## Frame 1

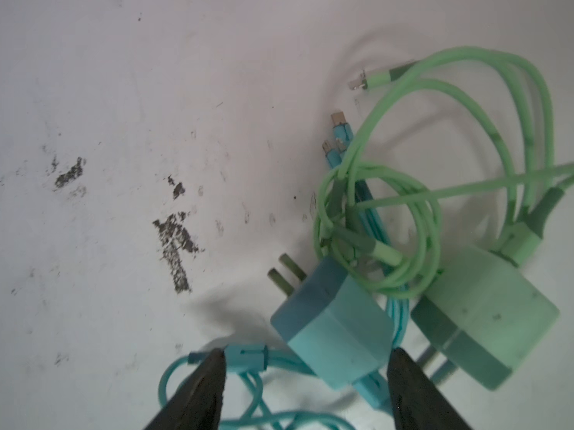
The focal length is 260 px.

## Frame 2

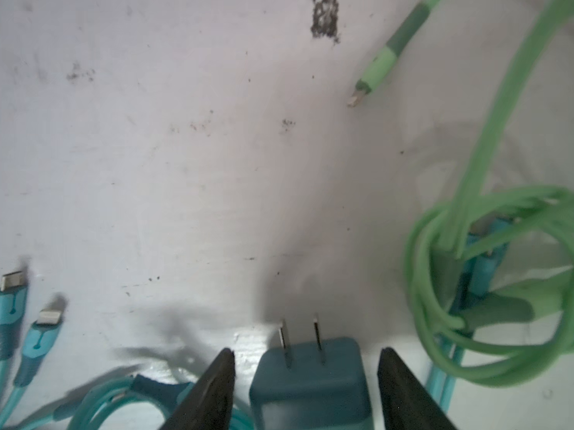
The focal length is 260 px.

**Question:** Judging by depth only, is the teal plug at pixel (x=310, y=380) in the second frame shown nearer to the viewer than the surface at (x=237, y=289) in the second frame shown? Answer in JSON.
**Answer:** {"estimate": true}

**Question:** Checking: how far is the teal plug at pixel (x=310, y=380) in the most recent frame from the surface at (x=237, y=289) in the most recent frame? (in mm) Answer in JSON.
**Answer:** {"estimate_mm": 43}

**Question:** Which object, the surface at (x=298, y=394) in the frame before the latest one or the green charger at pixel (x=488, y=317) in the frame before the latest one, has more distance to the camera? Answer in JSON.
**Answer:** {"estimate": "surface at (x=298, y=394) in the frame before the latest one"}

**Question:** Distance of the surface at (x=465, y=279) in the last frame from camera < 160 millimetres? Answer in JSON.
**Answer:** {"estimate": true}

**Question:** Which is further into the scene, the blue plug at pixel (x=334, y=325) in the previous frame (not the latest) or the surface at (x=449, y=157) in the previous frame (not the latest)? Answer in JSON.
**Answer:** {"estimate": "surface at (x=449, y=157) in the previous frame (not the latest)"}

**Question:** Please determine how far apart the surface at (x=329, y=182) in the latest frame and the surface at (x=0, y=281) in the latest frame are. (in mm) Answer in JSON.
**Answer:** {"estimate_mm": 148}

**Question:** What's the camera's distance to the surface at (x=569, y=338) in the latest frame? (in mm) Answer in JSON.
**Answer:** {"estimate_mm": 72}

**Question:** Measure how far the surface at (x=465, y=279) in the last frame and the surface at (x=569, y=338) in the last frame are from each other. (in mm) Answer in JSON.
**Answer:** {"estimate_mm": 30}

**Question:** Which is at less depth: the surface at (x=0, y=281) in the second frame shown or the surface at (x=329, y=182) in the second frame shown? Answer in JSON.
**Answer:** {"estimate": "surface at (x=329, y=182) in the second frame shown"}

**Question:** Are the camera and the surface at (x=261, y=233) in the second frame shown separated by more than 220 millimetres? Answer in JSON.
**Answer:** {"estimate": false}

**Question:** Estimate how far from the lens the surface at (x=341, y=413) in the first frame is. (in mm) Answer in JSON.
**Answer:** {"estimate_mm": 143}

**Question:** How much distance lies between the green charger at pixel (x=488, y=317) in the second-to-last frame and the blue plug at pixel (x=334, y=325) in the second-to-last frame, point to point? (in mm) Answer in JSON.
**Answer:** {"estimate_mm": 64}

